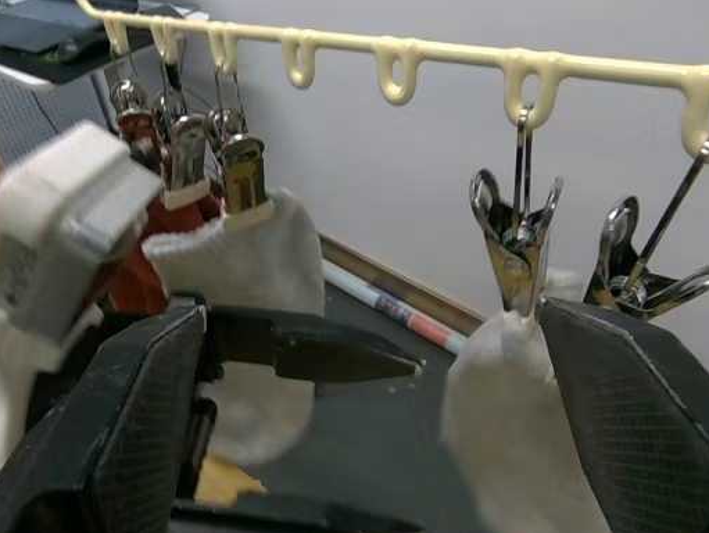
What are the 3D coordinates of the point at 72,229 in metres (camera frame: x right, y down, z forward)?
(-0.062, -0.008, 0.117)

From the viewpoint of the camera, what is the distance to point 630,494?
0.250 feet

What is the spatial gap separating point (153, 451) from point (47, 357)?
8.0 centimetres

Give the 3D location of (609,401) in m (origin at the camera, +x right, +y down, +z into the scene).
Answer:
(0.037, 0.020, 0.082)

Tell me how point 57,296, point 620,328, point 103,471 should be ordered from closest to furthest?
point 103,471, point 620,328, point 57,296

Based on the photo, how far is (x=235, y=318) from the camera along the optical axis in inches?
6.77

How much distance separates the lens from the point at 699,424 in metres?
0.07

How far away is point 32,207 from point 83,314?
0.04m

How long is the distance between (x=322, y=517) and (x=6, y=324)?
0.09 meters

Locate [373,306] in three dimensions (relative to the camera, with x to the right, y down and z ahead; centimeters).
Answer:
(4.4, 9.1, 126.5)

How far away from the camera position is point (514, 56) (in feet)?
0.49

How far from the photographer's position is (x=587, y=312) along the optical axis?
9.3cm

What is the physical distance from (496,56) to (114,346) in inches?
5.05

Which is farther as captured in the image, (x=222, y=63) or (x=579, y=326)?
(x=222, y=63)

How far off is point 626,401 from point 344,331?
106 mm

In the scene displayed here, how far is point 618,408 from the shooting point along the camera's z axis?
7.9 centimetres

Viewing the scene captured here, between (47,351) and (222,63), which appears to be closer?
(47,351)

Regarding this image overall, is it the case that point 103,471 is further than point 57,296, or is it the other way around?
point 57,296

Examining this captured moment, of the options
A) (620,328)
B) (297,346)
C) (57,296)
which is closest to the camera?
(620,328)

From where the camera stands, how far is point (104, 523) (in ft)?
0.20

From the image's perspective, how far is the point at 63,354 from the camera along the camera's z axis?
13.9cm

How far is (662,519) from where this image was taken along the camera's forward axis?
7.0cm
